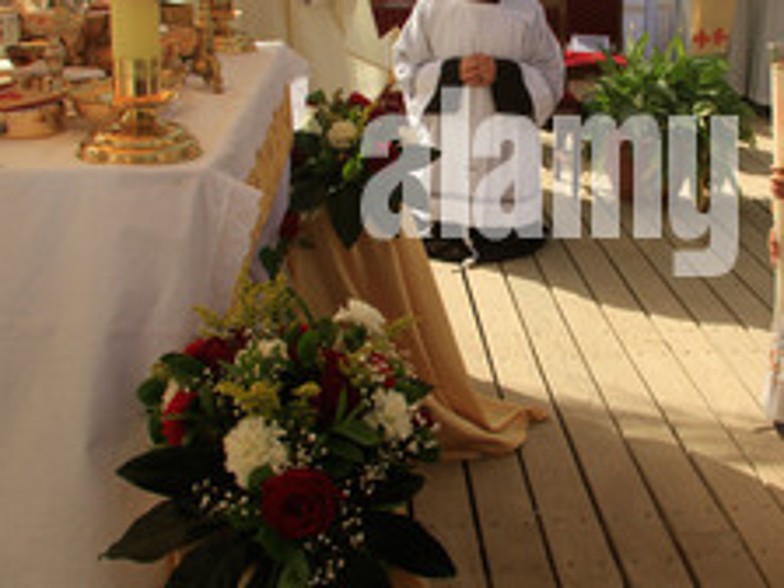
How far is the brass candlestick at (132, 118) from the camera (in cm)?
223.5
